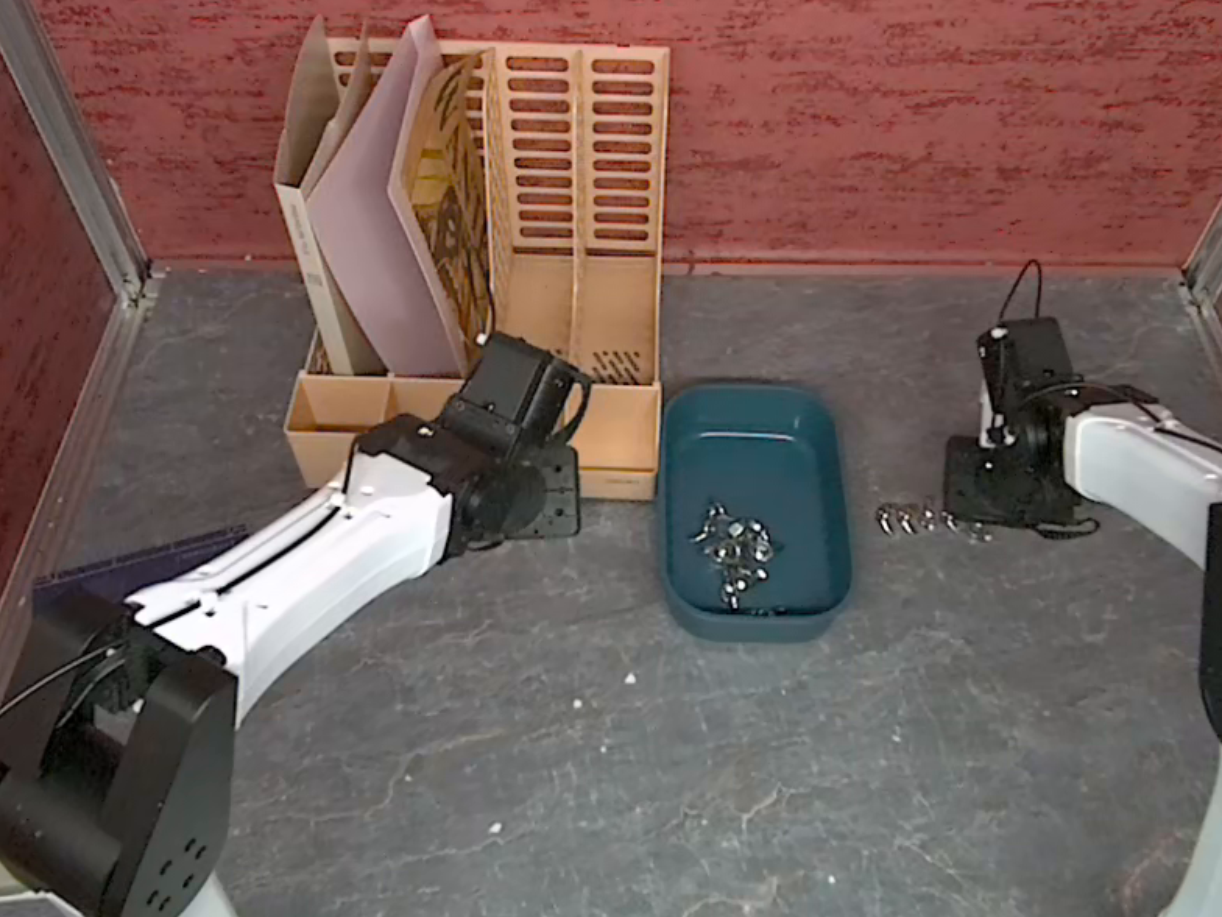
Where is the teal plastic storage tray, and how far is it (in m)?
(755, 479), 1.045 m
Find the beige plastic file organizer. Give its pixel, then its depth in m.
(579, 130), 1.114 m
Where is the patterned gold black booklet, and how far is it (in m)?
(455, 161), 1.070 m
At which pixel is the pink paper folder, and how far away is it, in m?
(409, 317), 1.041 m
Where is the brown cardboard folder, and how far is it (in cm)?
(326, 81), 105.4 cm
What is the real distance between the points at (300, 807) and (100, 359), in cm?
58.6
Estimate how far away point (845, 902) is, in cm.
83.2
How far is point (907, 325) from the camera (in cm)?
119.7
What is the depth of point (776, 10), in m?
1.024
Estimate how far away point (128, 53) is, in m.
1.063
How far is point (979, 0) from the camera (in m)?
1.017
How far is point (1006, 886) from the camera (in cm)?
83.7
